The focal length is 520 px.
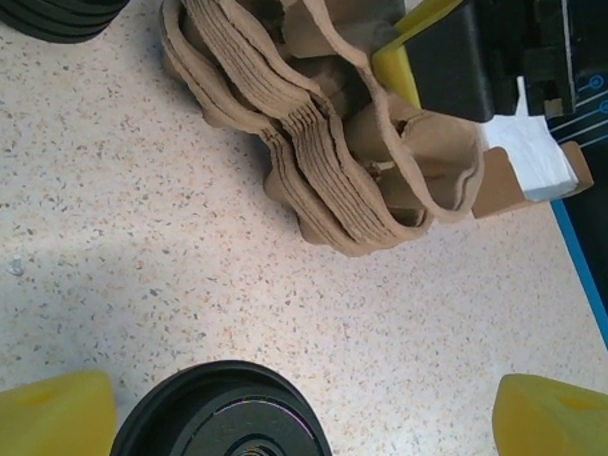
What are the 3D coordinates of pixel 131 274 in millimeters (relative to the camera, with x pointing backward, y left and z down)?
(-291, 97, 26)

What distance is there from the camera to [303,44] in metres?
0.274

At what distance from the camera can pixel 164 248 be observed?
1.014ft

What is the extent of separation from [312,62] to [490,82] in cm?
9.9

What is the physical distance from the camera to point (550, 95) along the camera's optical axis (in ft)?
0.762

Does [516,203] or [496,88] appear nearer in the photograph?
[496,88]

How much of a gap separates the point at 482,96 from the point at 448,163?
0.107m

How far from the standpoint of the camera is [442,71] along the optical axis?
24.7cm

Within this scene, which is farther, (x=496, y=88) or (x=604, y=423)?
(x=496, y=88)

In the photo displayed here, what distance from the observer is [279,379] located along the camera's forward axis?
200 mm

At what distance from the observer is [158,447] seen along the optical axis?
0.158m

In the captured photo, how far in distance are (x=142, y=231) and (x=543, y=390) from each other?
0.850ft

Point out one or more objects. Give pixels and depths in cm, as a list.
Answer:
- black lid (223, 454): 16.6 cm

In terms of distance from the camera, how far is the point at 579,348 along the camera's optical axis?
615 millimetres

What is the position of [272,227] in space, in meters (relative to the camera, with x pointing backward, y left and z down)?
(-0.368, 0.022, -0.001)

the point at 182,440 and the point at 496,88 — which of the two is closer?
the point at 182,440

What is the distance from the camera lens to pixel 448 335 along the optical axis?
1.514ft

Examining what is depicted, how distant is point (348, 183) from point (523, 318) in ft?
1.139
